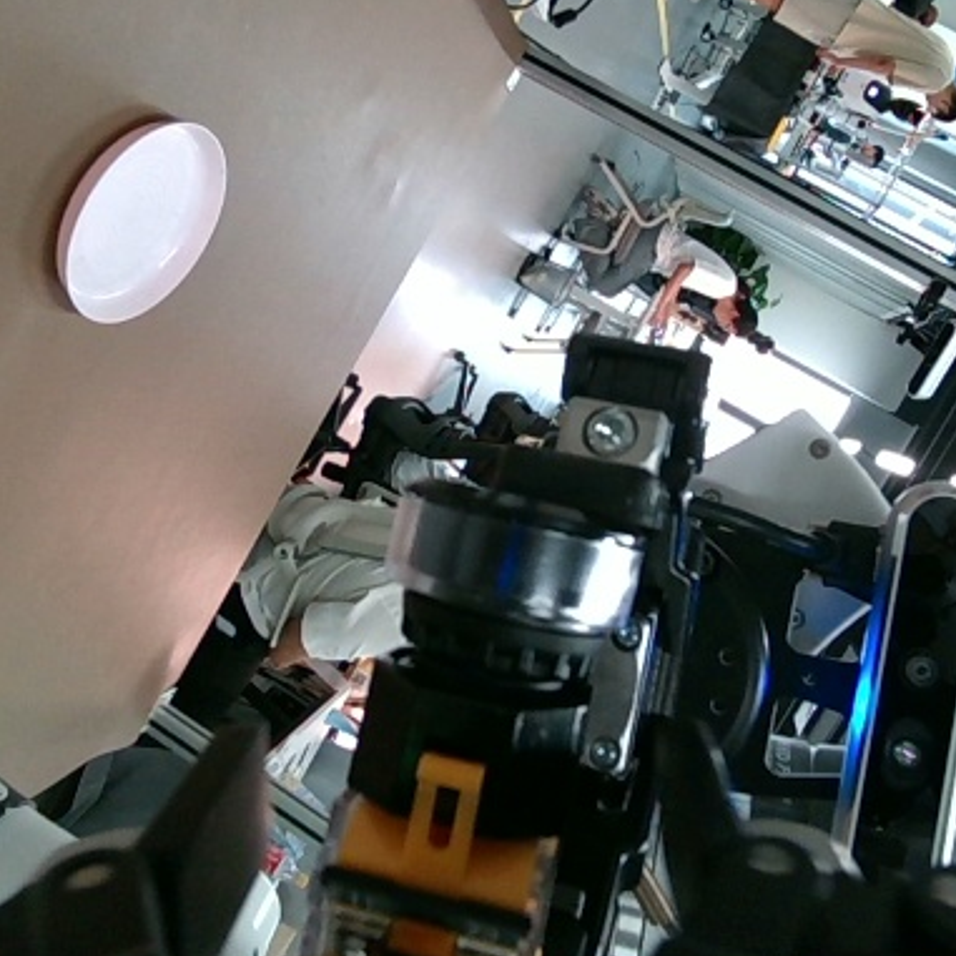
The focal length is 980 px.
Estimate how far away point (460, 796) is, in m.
0.16
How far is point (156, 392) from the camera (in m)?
1.01
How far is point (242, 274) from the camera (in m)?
1.05
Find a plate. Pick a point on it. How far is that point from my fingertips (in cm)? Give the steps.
Where the fingertips would meet: at (466, 764), depth ≈ 16.4 cm
Plate: at (144, 209), depth ≈ 80.1 cm
Ahead = object depth - fingertip depth = 80.1 - 16.4 = 63.7 cm
Right of the fingertips ≈ -30.6 cm
Down from the fingertips ≈ -21.7 cm
Total distance = √(ahead² + right² + down²) = √(63.7² + (-30.6)² + (-21.7)²) = 73.9 cm
